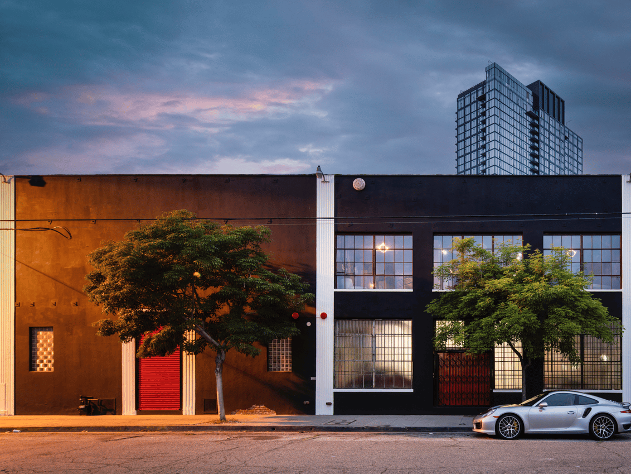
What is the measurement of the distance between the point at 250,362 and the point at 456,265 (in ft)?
25.6

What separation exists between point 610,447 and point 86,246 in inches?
689

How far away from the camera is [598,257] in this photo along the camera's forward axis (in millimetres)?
19454

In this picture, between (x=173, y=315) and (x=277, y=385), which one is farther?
(x=277, y=385)

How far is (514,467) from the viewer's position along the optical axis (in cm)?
1058

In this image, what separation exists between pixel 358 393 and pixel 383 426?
2925mm

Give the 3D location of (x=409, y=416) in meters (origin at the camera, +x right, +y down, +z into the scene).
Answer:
(3.15, 6.01, 18.54)

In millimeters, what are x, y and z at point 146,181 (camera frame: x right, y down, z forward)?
(-6256, -2060, 20457)

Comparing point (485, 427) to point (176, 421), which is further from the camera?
point (176, 421)

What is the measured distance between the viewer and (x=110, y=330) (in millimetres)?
16878

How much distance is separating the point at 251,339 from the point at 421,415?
6755 mm

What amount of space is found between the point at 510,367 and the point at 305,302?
7480 millimetres

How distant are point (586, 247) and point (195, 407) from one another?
14.8m

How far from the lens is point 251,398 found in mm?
19272

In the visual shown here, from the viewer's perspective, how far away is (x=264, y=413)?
1910 cm

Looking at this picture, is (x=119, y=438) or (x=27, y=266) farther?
(x=27, y=266)

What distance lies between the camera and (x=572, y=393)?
14058 millimetres

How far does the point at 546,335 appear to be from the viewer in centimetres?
1583

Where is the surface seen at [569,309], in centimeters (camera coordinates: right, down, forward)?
(744, 211, 1616)

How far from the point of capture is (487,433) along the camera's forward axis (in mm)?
14252

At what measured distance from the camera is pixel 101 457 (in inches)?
481
